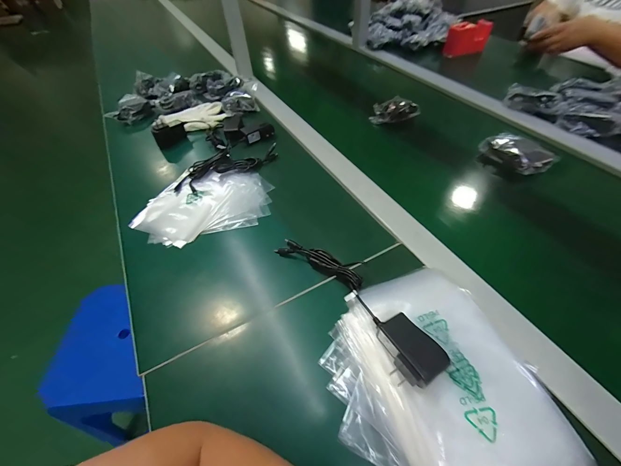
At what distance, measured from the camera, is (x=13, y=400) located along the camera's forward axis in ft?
4.200

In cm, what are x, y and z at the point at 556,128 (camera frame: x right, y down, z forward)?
(55.9, -23.6, 65.9)

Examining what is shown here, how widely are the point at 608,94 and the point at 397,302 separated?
760 mm

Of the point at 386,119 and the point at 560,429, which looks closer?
the point at 560,429

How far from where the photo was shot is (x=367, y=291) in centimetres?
39.6

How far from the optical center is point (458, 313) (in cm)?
35.9

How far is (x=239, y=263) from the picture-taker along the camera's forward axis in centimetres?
63.5

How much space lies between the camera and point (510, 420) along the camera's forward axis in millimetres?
286

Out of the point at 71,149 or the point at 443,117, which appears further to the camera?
the point at 71,149

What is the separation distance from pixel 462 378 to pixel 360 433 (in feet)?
0.408

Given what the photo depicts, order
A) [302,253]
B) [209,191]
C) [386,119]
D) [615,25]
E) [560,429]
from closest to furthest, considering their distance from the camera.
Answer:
[560,429] < [302,253] < [209,191] < [386,119] < [615,25]

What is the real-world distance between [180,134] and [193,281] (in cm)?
37.3

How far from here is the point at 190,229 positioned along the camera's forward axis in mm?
511

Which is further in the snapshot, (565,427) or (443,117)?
(443,117)

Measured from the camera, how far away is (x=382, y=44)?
999mm

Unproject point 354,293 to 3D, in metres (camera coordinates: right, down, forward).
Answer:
(0.059, 0.081, 0.390)

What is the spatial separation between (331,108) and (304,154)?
2.164 ft

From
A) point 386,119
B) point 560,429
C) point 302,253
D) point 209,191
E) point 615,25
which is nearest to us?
point 560,429

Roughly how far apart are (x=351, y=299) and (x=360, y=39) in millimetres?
1023

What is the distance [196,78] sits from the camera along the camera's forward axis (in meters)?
0.851

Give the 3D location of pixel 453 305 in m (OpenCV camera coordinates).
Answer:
(0.180, 0.091, 0.365)

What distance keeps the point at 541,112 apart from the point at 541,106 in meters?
0.013

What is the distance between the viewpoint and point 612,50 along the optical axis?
0.818 meters
